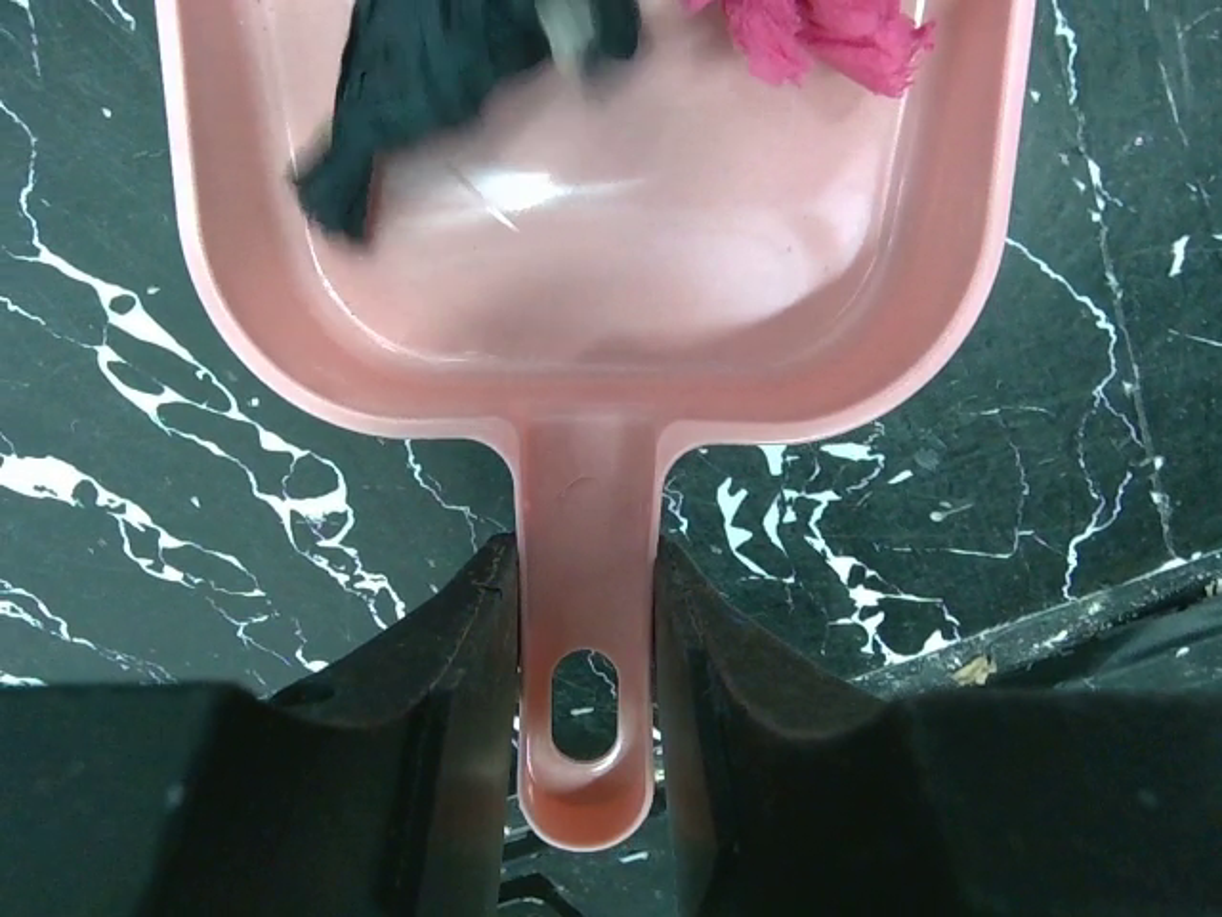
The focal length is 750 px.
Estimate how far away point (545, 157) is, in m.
0.147
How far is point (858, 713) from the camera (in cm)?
6.9
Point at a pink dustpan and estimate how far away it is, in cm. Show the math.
Position in the image: (694, 256)
Opposite edges: (595, 96), (595, 847)
Apparent span = 847 - 96 = 751 px
True span ≈ 14.2 cm
Distance from the camera = focal length × true span / apparent span = 750 × 14.2 / 751 = 14.2 cm
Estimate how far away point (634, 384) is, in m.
0.151
